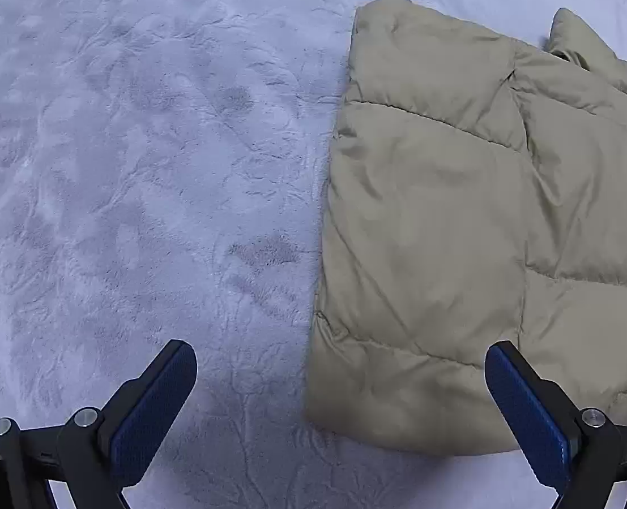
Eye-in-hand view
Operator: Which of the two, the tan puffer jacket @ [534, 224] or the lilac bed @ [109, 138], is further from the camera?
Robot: The lilac bed.
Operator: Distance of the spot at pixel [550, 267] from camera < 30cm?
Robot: Yes.
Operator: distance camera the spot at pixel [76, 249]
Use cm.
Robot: 18.8cm.
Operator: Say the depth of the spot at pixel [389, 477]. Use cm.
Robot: 16.7cm.
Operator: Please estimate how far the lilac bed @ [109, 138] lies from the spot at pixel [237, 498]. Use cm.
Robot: 24.2cm.
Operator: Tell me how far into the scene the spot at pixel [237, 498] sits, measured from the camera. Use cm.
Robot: 16.0cm.
